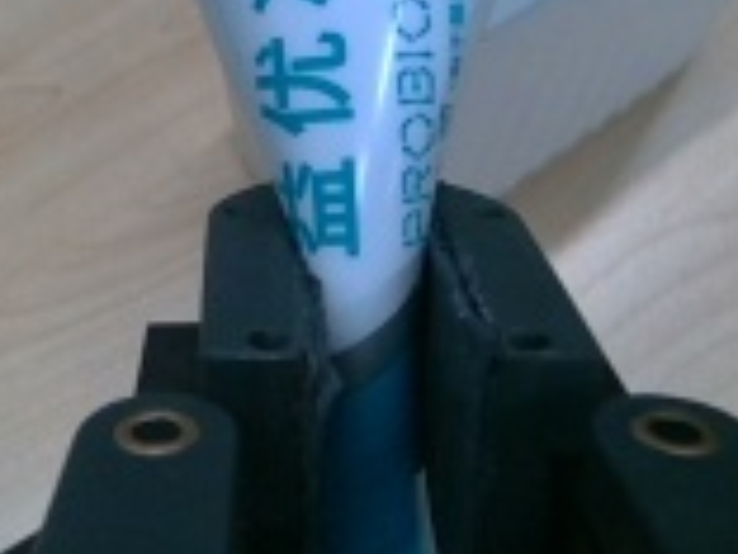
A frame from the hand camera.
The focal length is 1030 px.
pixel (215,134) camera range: 306 millimeters.
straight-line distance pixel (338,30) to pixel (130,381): 213 millimeters.
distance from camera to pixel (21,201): 294 millimeters.
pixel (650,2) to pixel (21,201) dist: 180 millimeters.
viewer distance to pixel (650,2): 243 millimeters.
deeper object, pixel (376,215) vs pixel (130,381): Pixel (130,381).
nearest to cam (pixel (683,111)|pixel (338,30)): Pixel (338,30).
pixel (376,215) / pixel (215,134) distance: 229 millimeters.
